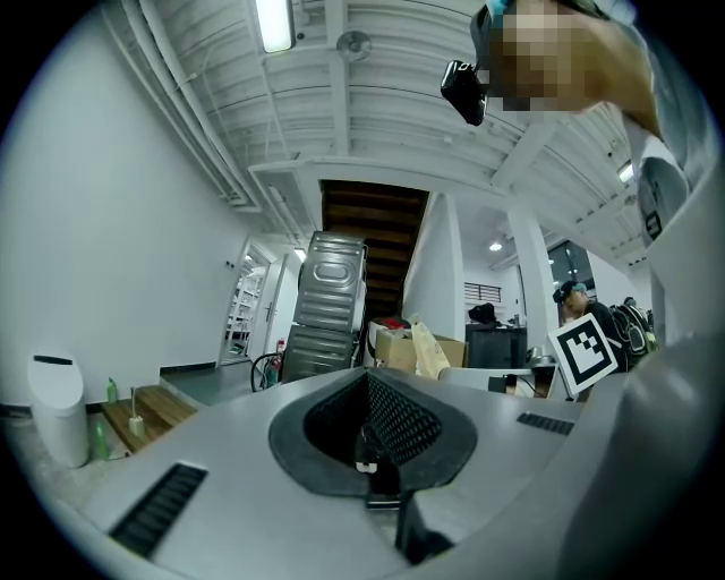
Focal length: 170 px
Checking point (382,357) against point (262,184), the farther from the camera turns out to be point (262,184).
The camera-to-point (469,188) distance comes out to 1.48 m.
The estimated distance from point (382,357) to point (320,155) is 2.04 m.
